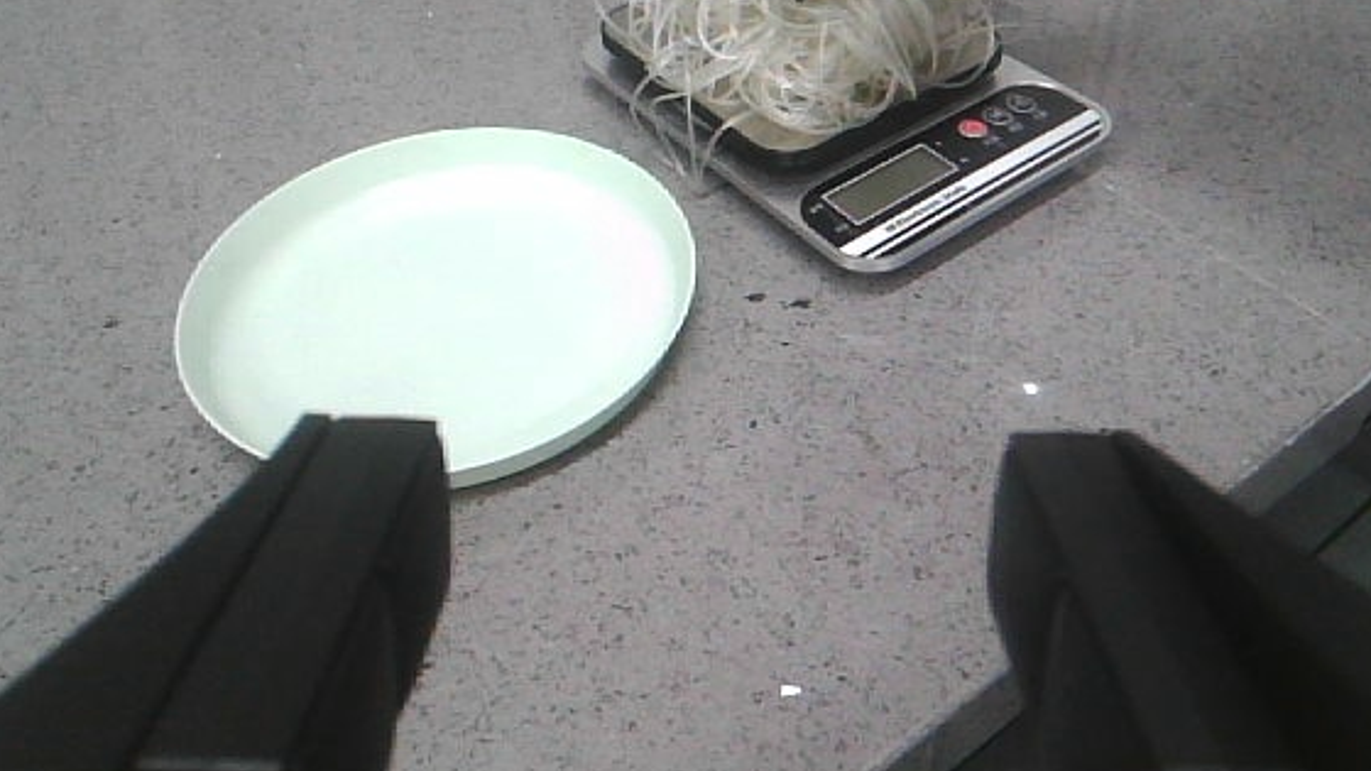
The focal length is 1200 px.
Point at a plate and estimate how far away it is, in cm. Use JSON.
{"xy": [488, 280], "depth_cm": 45.5}
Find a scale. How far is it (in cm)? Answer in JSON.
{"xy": [872, 194], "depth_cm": 46.1}
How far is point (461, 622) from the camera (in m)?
0.350
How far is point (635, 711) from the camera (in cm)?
32.8
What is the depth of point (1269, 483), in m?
0.393
